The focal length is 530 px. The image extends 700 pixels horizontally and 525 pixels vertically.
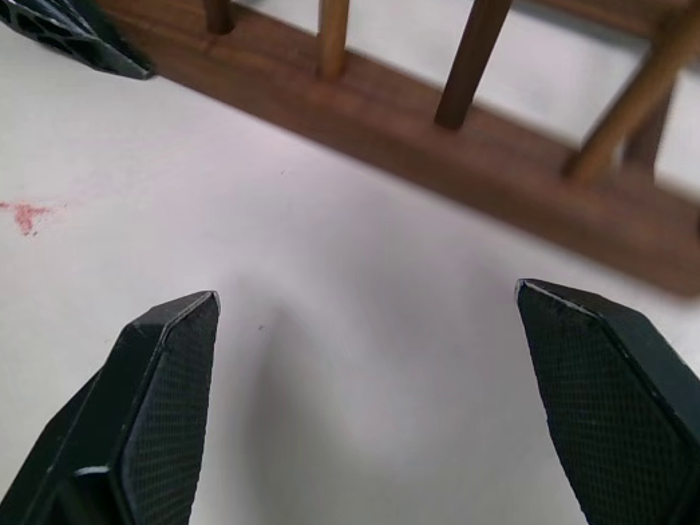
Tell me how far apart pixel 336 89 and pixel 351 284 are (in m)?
0.06

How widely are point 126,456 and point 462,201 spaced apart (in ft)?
0.39

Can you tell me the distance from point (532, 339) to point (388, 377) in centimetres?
4.4

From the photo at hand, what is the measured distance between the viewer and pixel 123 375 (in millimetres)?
65

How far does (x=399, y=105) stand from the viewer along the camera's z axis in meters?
0.15

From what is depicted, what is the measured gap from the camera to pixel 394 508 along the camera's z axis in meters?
0.12

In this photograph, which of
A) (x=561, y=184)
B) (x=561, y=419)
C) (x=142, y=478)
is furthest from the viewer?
(x=561, y=184)

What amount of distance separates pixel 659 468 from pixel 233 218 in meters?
0.12

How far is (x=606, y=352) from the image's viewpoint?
7.3 centimetres

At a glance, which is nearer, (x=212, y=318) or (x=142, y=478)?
(x=142, y=478)

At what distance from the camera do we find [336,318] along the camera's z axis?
139mm

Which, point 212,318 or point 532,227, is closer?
point 212,318

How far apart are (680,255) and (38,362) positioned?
16.0cm

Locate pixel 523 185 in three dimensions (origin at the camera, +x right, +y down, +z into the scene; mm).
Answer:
(45, -20, 139)

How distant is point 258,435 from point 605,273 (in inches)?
4.07

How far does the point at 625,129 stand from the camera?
0.12 meters

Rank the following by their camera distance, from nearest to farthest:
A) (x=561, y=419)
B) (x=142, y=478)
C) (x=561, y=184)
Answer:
(x=142, y=478), (x=561, y=419), (x=561, y=184)

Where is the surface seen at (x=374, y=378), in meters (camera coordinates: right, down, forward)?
(0.006, 0.029, 0.132)

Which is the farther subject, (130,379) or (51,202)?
(51,202)

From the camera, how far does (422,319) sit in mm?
141

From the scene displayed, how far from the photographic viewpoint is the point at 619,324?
0.07 m

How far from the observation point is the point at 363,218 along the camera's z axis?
0.507ft

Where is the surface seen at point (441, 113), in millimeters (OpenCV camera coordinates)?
(24, -40, 143)
